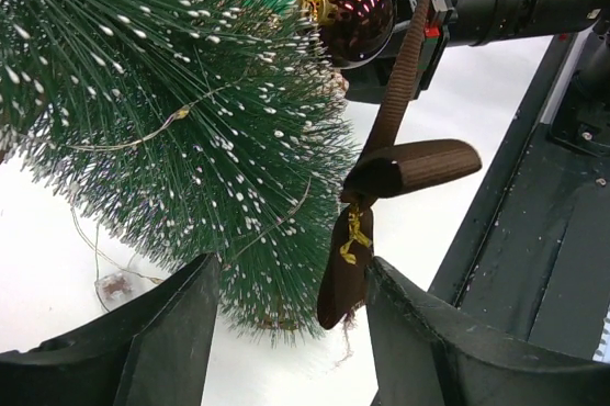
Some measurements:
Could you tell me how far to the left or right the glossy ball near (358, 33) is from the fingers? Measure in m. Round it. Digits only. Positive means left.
-0.02
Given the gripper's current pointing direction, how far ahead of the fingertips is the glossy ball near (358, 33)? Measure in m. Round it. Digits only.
0.06
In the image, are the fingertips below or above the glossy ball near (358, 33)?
below
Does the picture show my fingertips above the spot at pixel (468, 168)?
no
